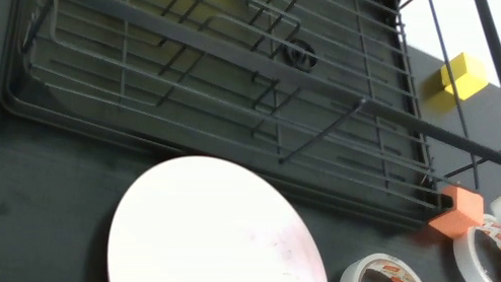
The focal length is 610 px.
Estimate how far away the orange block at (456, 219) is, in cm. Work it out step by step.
True span ≈ 5.1 cm
Endpoints: (450, 236), (469, 190)
Span in the image = sqrt((469 - 450)^2 + (236 - 190)^2) = 50 px
Depth = focal length * true span / span in the image = 610 * 5.1 / 50 = 62.2 cm
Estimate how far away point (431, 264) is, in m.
0.617
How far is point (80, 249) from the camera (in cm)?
43.8
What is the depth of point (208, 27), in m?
0.601
